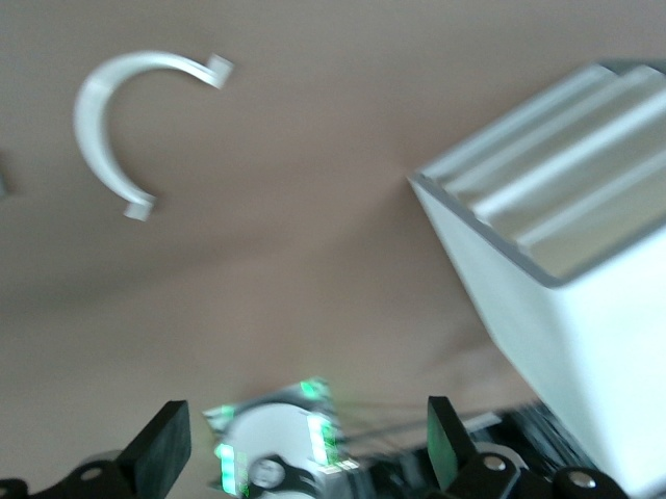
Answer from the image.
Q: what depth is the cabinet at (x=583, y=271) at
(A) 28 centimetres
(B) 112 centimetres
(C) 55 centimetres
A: (A) 28 centimetres
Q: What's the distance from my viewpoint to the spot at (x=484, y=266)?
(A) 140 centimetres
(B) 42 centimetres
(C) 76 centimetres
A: (B) 42 centimetres
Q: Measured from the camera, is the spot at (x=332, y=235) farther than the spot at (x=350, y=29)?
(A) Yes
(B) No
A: (A) Yes
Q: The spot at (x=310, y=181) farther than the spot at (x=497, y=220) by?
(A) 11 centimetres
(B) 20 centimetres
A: (A) 11 centimetres
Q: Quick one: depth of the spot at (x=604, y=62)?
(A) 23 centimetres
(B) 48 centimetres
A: (B) 48 centimetres
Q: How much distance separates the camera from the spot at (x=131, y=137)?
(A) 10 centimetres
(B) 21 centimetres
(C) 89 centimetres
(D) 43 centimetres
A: (D) 43 centimetres
